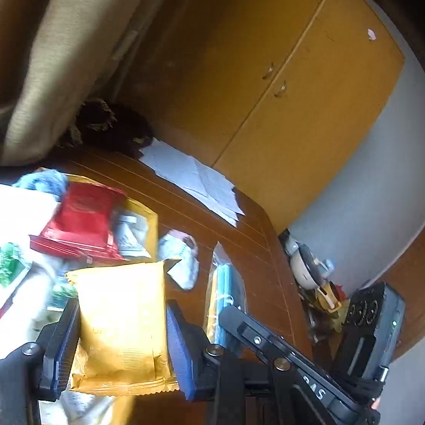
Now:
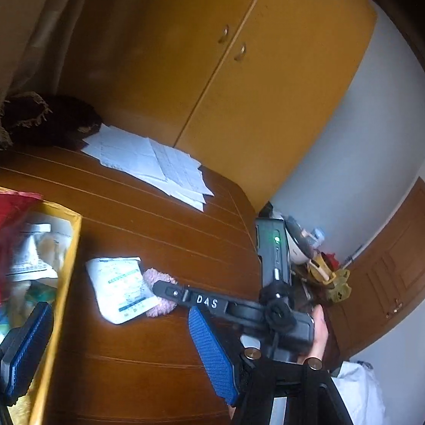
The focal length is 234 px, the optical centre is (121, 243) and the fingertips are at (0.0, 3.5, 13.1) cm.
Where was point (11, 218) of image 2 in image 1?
[111, 205]
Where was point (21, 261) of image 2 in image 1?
[120, 241]
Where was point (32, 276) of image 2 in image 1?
[132, 253]
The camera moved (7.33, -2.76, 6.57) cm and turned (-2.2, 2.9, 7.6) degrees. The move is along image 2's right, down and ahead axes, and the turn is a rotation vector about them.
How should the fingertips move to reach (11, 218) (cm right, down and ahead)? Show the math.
Match in image 1: (111, 205)
Lens distortion: too large to triangulate
Estimated depth ≈ 19.8 cm
Right of the camera ≈ -10.1 cm
Down from the camera ≈ -2.3 cm
Offset = (right, down, depth) − fingertips = (-10.1, -2.3, 19.8) − (0.0, 3.5, 13.1) = (-10.1, -5.8, 6.7) cm
Between the fingers? no
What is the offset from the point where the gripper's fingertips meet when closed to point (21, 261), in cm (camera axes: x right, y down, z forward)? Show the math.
Match in image 1: (120, 241)
Lens distortion: too large to triangulate
Estimated depth ≈ 19.1 cm
Right of the camera ≈ -8.7 cm
Down from the camera ≈ 1.6 cm
Offset = (right, down, depth) − fingertips = (-8.7, 1.6, 19.1) − (0.0, 3.5, 13.1) = (-8.7, -1.9, 6.0) cm
Between the fingers? no
